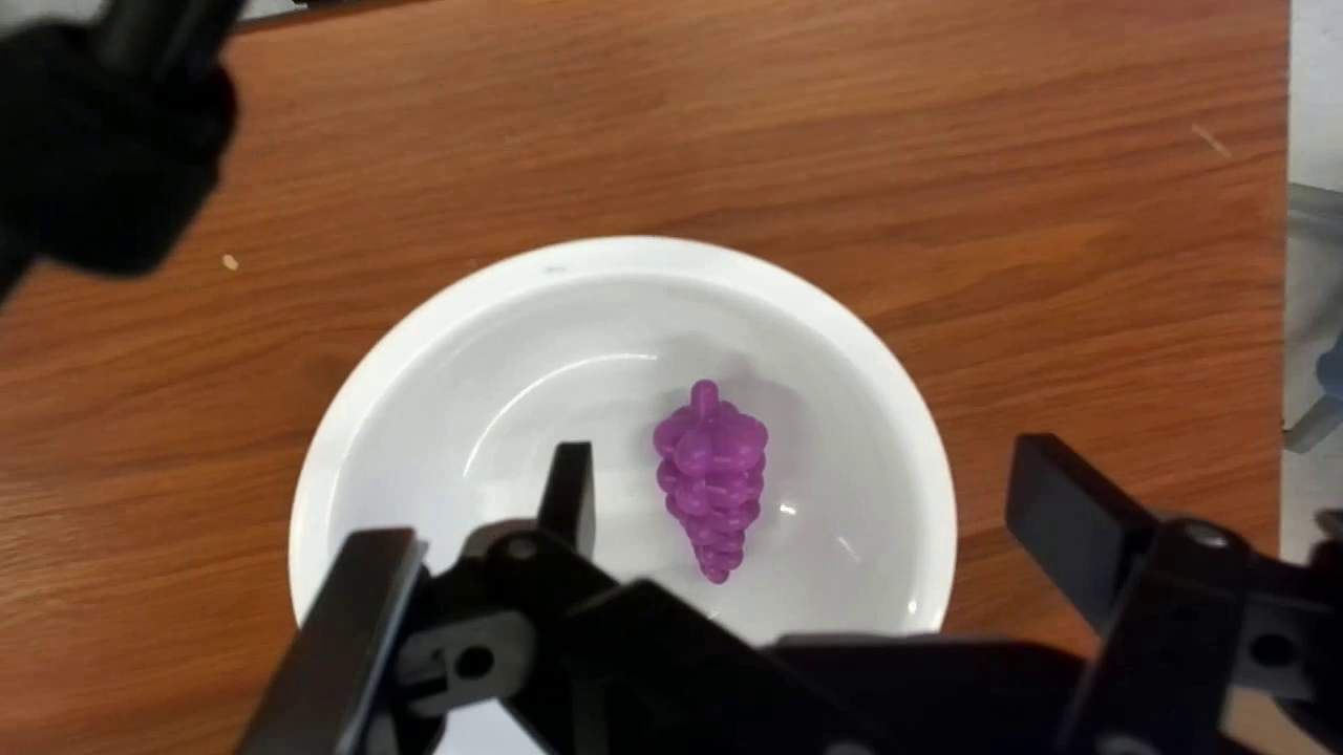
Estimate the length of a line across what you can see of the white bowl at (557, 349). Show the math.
True size ≈ 18.7 cm
Edges: (323, 418), (945, 454)
Apparent size = √((945 - 323)² + (454 - 418)²) = 623 px
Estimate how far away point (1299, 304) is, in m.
1.094
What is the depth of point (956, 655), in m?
0.095
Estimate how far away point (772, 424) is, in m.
0.294
